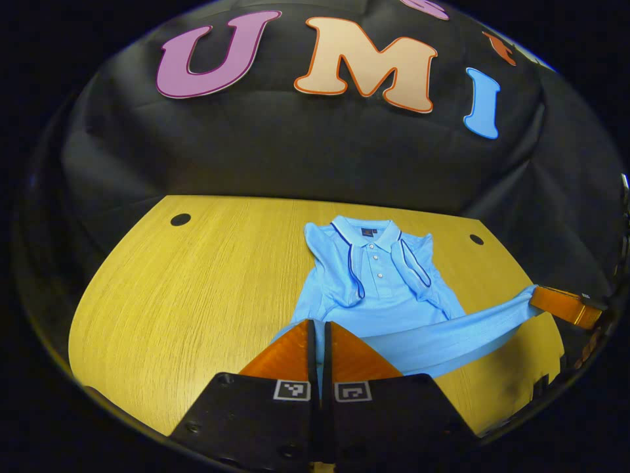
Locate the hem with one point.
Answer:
[461, 328]

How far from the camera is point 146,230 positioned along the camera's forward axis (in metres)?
0.383

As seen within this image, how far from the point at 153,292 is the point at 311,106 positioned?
0.503 m

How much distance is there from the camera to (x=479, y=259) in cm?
40.7

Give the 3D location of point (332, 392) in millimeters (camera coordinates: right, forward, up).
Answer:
(6, 61, -70)

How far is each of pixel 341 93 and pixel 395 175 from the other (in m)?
0.270

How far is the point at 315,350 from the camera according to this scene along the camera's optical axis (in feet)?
0.335

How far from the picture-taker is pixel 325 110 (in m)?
0.374

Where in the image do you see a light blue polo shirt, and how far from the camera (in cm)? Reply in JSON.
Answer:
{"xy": [377, 279], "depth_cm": 33.7}

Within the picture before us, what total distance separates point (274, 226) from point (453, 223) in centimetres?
52.2

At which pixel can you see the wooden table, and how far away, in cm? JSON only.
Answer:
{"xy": [192, 282], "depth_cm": 29.6}

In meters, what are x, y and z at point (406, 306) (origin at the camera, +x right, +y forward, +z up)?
(0.144, 0.293, -0.126)

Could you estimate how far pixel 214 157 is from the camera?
43.9cm

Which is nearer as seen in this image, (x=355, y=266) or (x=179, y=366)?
(x=179, y=366)

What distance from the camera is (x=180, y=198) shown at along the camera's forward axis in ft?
1.672

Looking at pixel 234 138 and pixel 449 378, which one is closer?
pixel 449 378

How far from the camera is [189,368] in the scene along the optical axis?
178mm

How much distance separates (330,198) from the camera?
1.806 ft

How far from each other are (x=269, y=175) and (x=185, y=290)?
355 mm
